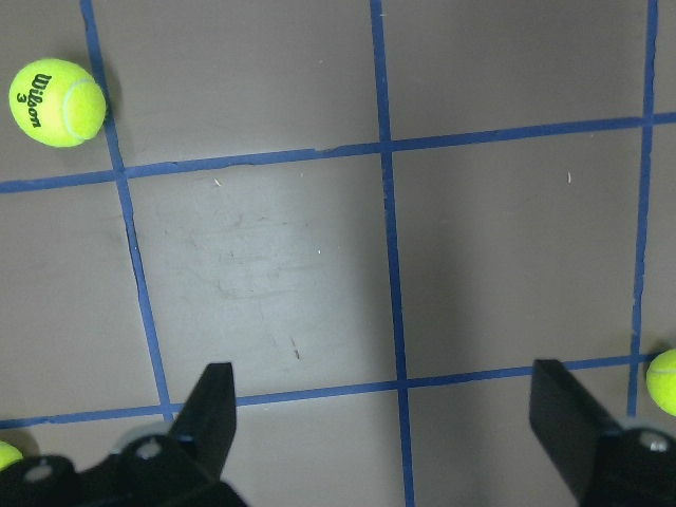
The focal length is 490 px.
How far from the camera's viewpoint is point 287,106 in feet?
1.411

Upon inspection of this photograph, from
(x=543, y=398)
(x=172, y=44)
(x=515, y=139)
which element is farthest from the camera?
(x=515, y=139)

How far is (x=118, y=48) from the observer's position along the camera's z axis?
1.356ft

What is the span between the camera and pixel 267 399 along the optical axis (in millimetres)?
498

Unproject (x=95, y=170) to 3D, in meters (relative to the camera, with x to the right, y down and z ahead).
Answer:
(-0.222, -0.072, 0.437)

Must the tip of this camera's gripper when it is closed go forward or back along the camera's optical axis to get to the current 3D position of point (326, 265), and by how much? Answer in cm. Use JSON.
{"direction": "forward", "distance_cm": 30.7}

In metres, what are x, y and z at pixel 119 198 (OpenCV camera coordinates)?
(-0.203, -0.048, 0.443)

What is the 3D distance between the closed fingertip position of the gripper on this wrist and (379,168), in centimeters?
30.9

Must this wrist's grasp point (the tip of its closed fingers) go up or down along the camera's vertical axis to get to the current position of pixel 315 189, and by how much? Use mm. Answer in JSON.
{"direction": "up", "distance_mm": 95}

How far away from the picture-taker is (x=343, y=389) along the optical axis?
49.8 cm

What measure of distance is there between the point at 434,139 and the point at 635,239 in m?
0.219

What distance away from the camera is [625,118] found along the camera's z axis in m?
0.445

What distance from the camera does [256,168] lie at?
1.449 feet

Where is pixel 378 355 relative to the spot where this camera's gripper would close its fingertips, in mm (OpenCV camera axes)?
(20, 64, 331)

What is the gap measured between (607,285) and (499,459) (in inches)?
8.45

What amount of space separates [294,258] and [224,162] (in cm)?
10.7

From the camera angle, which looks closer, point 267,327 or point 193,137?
point 193,137

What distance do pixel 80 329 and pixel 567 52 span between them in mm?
512

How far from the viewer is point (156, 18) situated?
1.342ft

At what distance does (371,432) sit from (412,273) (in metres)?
0.175

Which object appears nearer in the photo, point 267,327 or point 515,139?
point 515,139

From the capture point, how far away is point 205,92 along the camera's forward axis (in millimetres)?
425

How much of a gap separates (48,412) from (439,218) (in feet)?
1.414

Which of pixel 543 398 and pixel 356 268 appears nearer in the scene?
pixel 543 398

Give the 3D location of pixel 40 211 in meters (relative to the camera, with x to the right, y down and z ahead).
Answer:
(-0.275, -0.036, 0.443)

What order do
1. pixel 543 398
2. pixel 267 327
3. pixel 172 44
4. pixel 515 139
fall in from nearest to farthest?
pixel 543 398, pixel 172 44, pixel 515 139, pixel 267 327

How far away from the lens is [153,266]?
459mm
